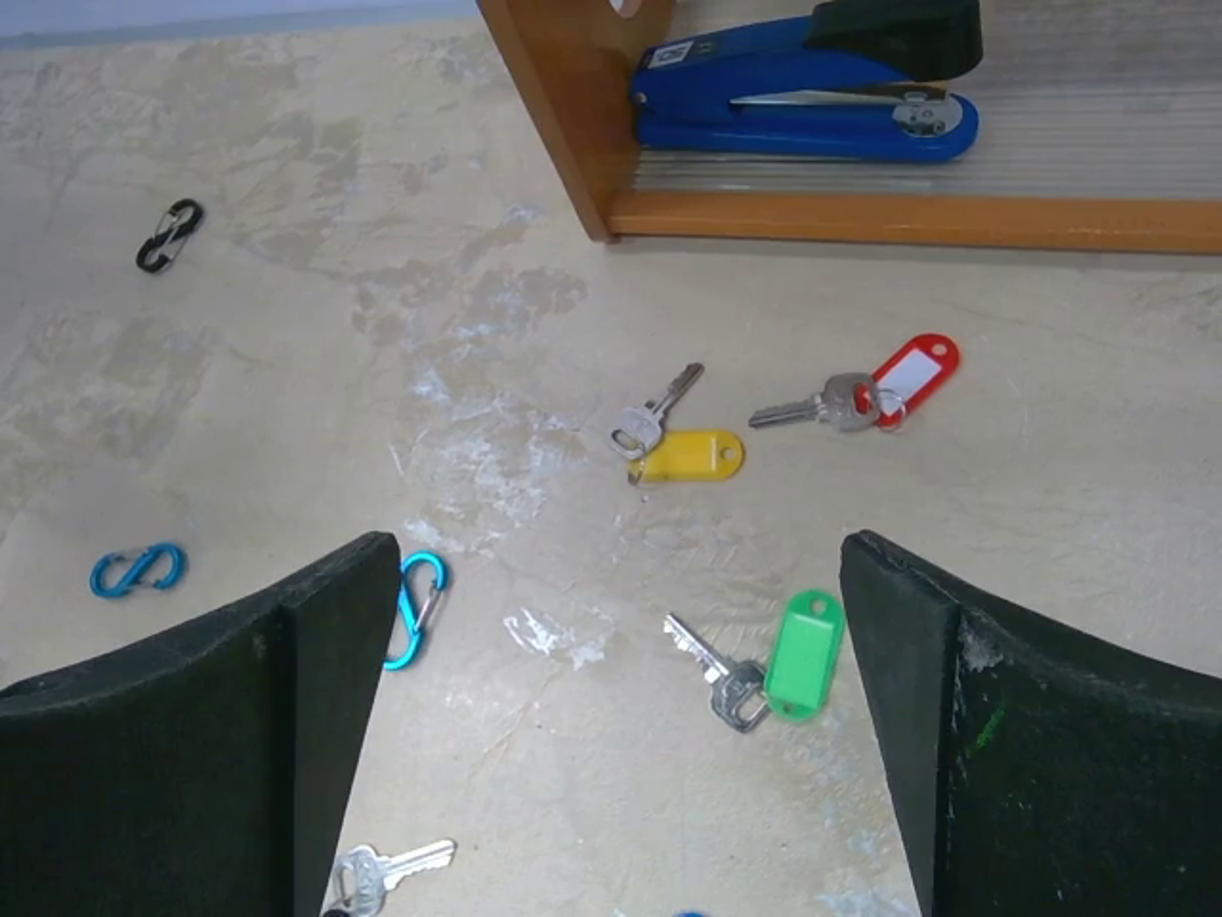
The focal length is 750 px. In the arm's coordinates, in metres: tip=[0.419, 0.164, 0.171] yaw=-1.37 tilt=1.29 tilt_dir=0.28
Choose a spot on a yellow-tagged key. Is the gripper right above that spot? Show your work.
Yellow-tagged key: at (688, 457)
Spot straight below the gripper: (724, 658)
Error right in the picture ≈ -0.010 m
Error up in the picture ≈ 0.082 m
Picture right, in the arm's axes = (cos(yaw), sin(yaw)) = (cos(-1.37), sin(-1.37)) = (0.199, -0.980)
Picture up, in the arm's axes = (-sin(yaw), cos(yaw)) = (0.980, 0.199)
Move = error right × picture right + error up × picture up = -0.010 × (0.199, -0.980) + 0.082 × (0.980, 0.199) = (0.078, 0.026) m
New position = tip + move = (0.419, 0.164) + (0.078, 0.026) = (0.497, 0.190) m
Length of the move = √(0.078² + 0.026²) = 0.082 m
Lined up (within 0.02 m)? 0.082 ≥ 0.02, so no
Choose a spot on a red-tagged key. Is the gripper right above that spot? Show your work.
Red-tagged key: at (907, 377)
Spot straight below the gripper: (724, 658)
Error right in the picture ≈ 0.081 m
Error up in the picture ≈ 0.108 m
Picture right, in the arm's axes = (cos(yaw), sin(yaw)) = (cos(-1.37), sin(-1.37)) = (0.199, -0.980)
Picture up, in the arm's axes = (-sin(yaw), cos(yaw)) = (0.980, 0.199)
Move = error right × picture right + error up × picture up = 0.081 × (0.199, -0.980) + 0.108 × (0.980, 0.199) = (0.122, -0.058) m
New position = tip + move = (0.419, 0.164) + (0.122, -0.058) = (0.541, 0.106) m
Length of the move = √(0.122² + (-0.058)²) = 0.135 m
Lined up (within 0.02 m)? 0.135 ≥ 0.02, so no
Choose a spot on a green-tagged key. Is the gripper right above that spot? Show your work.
Green-tagged key: at (804, 656)
Spot straight below the gripper: (724, 658)
Error right in the picture ≈ 0.030 m
Error up in the picture ≈ -0.001 m
Picture right, in the arm's axes = (cos(yaw), sin(yaw)) = (cos(-1.37), sin(-1.37)) = (0.199, -0.980)
Picture up, in the arm's axes = (-sin(yaw), cos(yaw)) = (0.980, 0.199)
Move = error right × picture right + error up × picture up = 0.030 × (0.199, -0.980) + (-0.001) × (0.980, 0.199) = (0.005, -0.030) m
New position = tip + move = (0.419, 0.164) + (0.005, -0.030) = (0.424, 0.134) m
Length of the move = √(0.005² + (-0.030)²) = 0.030 m
Lined up (within 0.02 m)? 0.030 ≥ 0.02, so no
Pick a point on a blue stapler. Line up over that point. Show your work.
Blue stapler: at (804, 106)
Spot straight below the gripper: (724, 658)
Error right in the picture ≈ 0.054 m
Error up in the picture ≈ 0.234 m
Picture right, in the arm's axes = (cos(yaw), sin(yaw)) = (cos(-1.37), sin(-1.37)) = (0.199, -0.980)
Picture up, in the arm's axes = (-sin(yaw), cos(yaw)) = (0.980, 0.199)
Move = error right × picture right + error up × picture up = 0.054 × (0.199, -0.980) + 0.234 × (0.980, 0.199) = (0.240, -0.006) m
New position = tip + move = (0.419, 0.164) + (0.240, -0.006) = (0.659, 0.158) m
Length of the move = √(0.240² + (-0.006)²) = 0.240 m
Lined up to begin with (within 0.02 m)? 0.240 ≥ 0.02, so no
